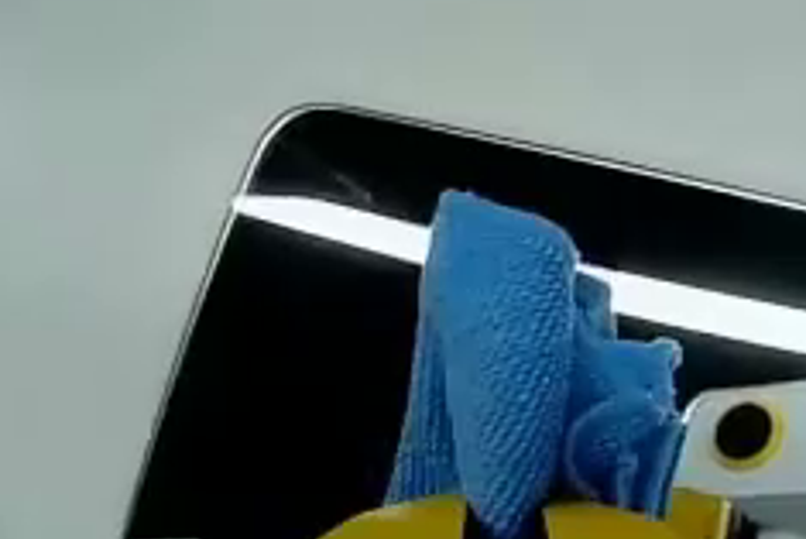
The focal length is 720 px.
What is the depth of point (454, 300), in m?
0.11
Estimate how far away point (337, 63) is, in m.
0.19
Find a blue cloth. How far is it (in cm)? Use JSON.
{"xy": [536, 406], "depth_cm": 10.0}
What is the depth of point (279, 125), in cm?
18.5
